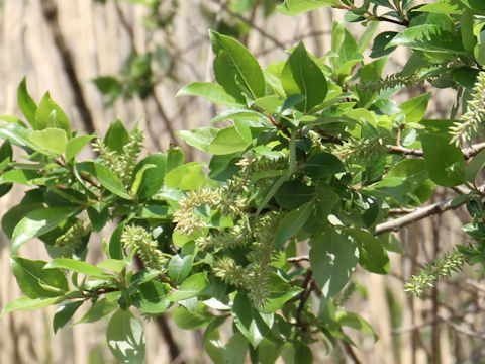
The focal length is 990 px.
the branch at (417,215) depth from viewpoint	83.8 centimetres
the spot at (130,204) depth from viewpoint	81.0 centimetres
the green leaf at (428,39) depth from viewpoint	67.9 centimetres
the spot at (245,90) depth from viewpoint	71.4 centimetres
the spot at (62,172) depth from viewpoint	79.9 centimetres
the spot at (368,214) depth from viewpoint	74.3 centimetres
